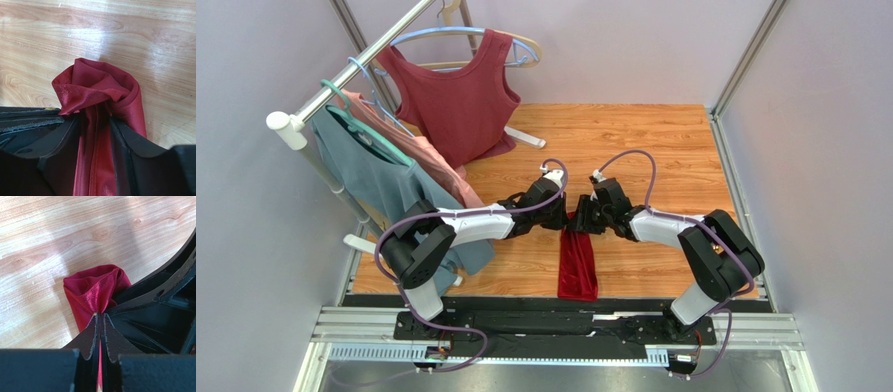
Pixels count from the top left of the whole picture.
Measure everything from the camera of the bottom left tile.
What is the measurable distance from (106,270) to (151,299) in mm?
80

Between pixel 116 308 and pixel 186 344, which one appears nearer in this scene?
pixel 186 344

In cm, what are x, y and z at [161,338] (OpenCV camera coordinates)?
(4.6, 3.2, 12.8)

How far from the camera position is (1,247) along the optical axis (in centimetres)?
15.3

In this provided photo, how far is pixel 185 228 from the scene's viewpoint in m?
0.231

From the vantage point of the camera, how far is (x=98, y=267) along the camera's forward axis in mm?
184

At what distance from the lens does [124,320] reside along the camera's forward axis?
142 mm

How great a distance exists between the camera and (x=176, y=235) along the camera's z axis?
0.227m

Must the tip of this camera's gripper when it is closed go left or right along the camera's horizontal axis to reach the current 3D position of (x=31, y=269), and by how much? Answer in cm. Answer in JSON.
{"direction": "left", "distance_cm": 6.4}

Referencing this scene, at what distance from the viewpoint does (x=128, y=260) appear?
203mm

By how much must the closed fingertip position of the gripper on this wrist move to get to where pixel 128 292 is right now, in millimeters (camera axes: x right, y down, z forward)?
(26, -22, 15)

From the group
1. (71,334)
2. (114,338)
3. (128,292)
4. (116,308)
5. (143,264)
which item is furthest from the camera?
(143,264)

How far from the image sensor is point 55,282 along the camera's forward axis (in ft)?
0.570

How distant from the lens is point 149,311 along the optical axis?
0.123 meters

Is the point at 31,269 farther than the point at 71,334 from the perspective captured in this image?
No

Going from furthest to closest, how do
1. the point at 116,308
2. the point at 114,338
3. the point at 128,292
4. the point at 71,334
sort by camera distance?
1. the point at 71,334
2. the point at 128,292
3. the point at 116,308
4. the point at 114,338

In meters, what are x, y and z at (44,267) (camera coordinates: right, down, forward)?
(-0.050, -0.025, 0.168)

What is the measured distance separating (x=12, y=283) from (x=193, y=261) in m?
0.144

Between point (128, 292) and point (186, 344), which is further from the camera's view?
point (128, 292)

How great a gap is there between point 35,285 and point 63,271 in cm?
3.0

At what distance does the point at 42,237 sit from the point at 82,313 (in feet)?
0.259

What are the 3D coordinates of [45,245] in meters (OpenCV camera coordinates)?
(-0.049, -0.045, 0.166)

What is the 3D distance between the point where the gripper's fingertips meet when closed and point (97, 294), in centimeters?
2.1

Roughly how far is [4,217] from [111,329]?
0.131 meters

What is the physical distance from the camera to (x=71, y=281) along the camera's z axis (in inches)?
6.37

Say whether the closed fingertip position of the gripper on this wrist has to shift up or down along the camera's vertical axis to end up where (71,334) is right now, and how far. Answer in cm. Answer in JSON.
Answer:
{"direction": "down", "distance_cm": 2.3}

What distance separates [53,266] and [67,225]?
0.137ft
